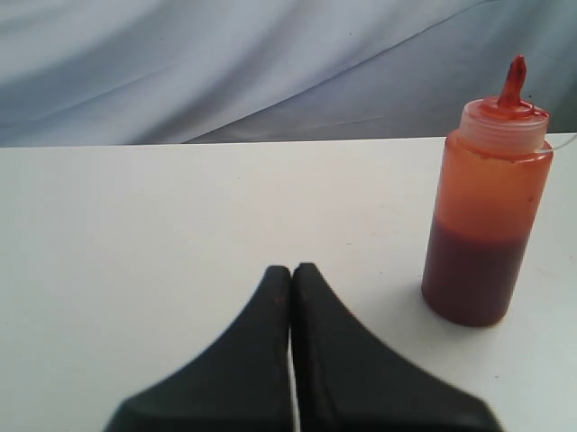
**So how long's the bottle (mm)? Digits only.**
204

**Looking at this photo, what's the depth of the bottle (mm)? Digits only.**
293

